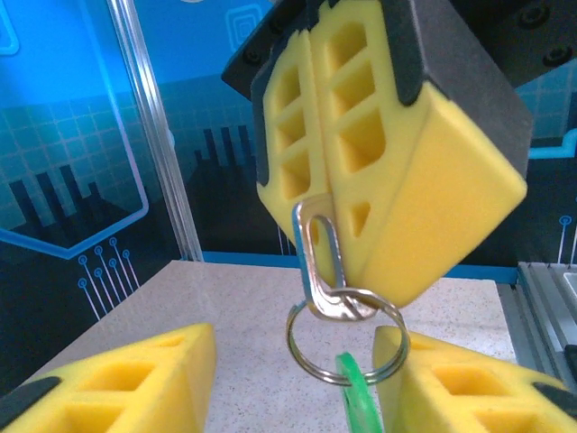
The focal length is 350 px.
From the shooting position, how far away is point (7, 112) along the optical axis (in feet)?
1.750

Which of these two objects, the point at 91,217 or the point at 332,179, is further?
the point at 91,217

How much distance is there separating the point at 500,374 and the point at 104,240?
74.4 centimetres

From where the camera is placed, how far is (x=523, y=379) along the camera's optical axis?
6.3 cm

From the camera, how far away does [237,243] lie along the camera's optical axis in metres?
0.864

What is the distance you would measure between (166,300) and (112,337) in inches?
4.66

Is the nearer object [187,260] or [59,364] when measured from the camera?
[59,364]

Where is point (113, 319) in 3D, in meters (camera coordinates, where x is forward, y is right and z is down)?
(0.671, -0.338, 0.200)

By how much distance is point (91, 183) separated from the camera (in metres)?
0.664

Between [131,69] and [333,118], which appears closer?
[333,118]

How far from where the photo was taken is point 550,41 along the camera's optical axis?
0.303 ft

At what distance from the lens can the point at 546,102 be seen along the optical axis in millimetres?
527

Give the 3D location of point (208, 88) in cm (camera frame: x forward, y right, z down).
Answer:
(72.2, -16.5, -26.2)

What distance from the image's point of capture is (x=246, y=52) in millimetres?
114

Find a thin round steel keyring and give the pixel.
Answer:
(290, 338)

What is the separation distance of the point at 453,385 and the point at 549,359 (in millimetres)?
507

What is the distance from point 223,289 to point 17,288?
1.115ft

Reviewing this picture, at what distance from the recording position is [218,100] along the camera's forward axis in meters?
0.725
